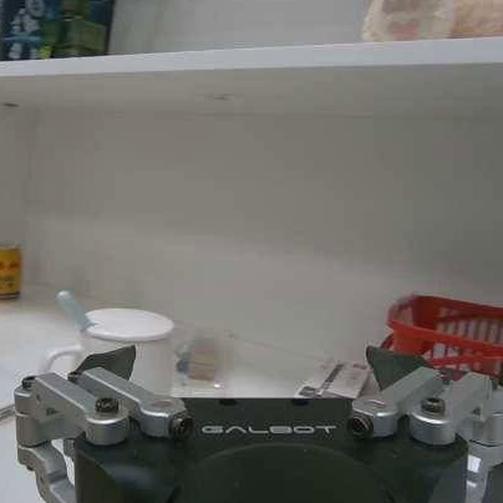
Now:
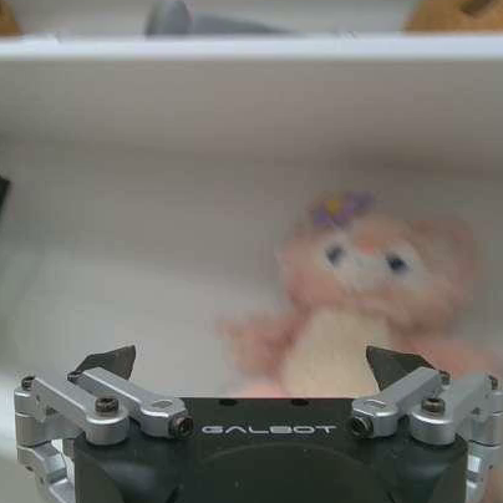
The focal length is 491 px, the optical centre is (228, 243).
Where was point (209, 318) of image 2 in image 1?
[332, 11]
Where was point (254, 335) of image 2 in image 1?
out of view
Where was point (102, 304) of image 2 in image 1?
[227, 28]
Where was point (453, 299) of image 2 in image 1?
out of view
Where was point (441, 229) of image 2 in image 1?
out of view
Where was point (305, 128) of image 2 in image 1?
out of view
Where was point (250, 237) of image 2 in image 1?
out of view
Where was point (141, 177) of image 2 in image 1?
out of view
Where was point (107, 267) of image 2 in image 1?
out of view
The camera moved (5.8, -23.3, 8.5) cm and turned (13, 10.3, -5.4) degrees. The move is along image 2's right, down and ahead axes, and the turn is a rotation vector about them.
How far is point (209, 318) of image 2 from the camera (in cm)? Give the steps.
Match in image 1: (332, 11)
Lens distortion: small
Without the rotation = (332, 11) rotated by (-13, -10.3, 5.4) degrees = (252, 145)
Shift in y = 145 − 318 = -173 px
Pixels from centre = 145 − 243 = -98 px
Depth = (focal length × move down − pixels from centre × move ahead) ÷ shift = (491 × (-23.3) − (-98) × 8.5) ÷ (-173) = (-11440.3 − (-833)) ÷ (-173) = -10607.3 ÷ (-173) = 61.3 cm
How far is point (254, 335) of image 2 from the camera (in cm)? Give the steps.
Match in image 1: out of view, so can't triangulate
Estimated depth ≈ 46.2 cm
